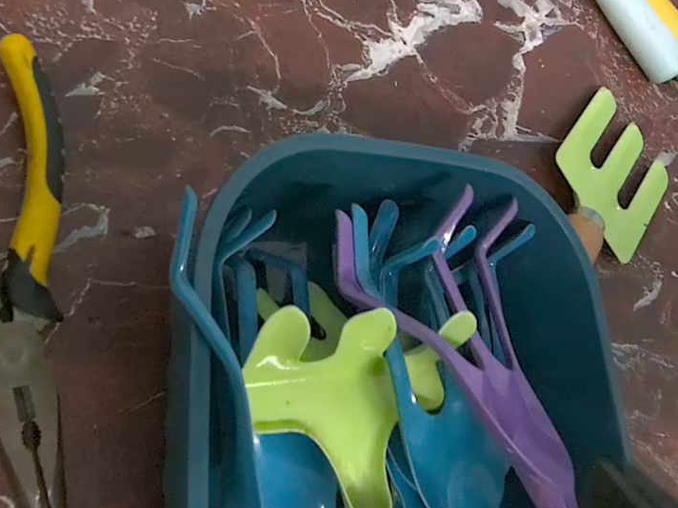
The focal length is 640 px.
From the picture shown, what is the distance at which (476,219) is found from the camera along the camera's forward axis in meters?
0.26

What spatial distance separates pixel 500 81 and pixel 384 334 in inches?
8.11

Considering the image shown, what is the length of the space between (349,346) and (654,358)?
0.24 meters

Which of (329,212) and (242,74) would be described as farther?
(242,74)

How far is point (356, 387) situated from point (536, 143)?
0.21 m

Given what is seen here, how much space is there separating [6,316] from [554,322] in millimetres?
204

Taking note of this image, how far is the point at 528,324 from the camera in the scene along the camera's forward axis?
0.28 metres

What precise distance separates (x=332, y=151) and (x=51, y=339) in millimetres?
113

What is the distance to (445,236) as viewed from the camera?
24.3cm

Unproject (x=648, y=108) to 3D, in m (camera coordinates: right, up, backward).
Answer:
(0.198, 0.091, -0.424)

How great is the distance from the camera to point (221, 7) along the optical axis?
0.900ft

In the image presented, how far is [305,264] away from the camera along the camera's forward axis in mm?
255

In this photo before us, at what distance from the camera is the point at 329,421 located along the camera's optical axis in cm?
20.8

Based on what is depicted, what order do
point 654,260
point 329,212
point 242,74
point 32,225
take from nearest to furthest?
point 32,225 < point 329,212 < point 242,74 < point 654,260

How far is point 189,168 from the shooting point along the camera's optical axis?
0.835 feet

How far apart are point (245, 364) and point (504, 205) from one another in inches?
4.71

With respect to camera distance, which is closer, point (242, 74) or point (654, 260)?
point (242, 74)

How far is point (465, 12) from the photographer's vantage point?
355 mm

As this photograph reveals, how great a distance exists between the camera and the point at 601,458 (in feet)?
0.84

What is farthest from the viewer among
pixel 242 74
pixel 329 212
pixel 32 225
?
pixel 242 74

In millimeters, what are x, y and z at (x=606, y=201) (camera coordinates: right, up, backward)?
(146, 31, -372)

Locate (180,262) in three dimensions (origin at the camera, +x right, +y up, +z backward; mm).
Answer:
(-43, -1, -171)
